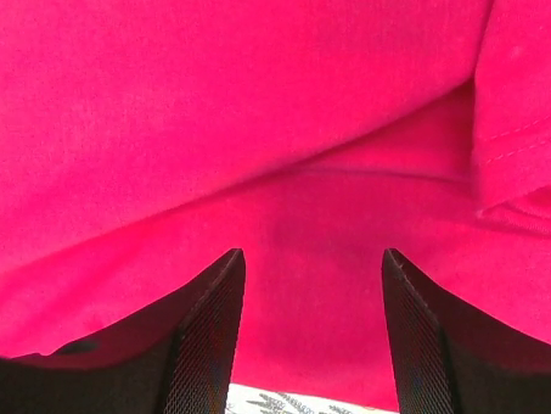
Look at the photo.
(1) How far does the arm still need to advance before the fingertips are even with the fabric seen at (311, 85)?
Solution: 5.0 centimeters
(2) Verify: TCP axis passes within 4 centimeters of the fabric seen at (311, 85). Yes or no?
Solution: yes
